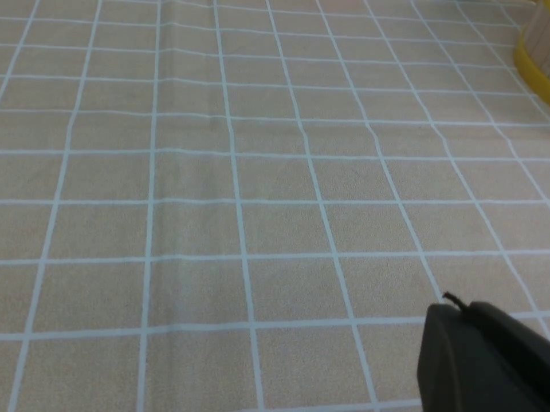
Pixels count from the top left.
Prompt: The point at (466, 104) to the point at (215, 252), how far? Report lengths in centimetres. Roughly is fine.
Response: 24

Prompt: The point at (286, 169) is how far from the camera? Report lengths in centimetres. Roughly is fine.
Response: 31

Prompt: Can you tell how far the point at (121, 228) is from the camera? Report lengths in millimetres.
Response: 261

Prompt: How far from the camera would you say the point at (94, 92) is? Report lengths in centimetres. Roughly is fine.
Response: 34

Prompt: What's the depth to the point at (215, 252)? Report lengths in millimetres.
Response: 259

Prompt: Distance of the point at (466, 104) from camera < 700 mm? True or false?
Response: true

